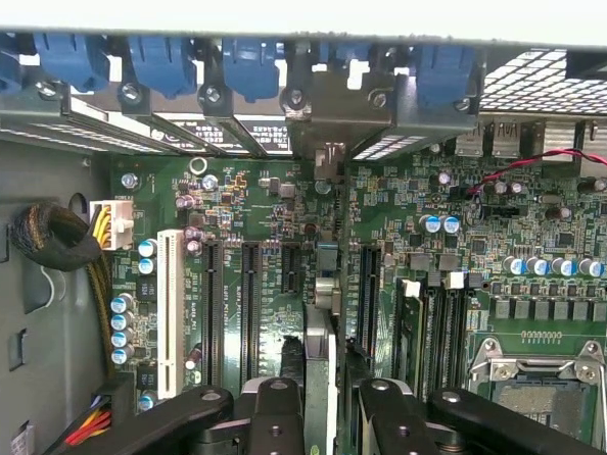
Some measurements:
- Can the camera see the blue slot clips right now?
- yes
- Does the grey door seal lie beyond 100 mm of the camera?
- The camera can't see the grey door seal from here.
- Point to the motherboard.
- [283, 214]
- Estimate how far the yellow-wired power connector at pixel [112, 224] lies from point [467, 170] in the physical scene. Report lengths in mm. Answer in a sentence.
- Between point [467, 170] and the yellow-wired power connector at pixel [112, 224], the distance is 176 mm.
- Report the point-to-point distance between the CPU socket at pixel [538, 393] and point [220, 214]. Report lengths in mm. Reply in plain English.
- Straight-line distance, the CPU socket at pixel [538, 393] to point [220, 214]: 196 mm.
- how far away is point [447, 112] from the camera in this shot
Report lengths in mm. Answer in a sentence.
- Looking through the camera, point [447, 112] is about 98 mm away.
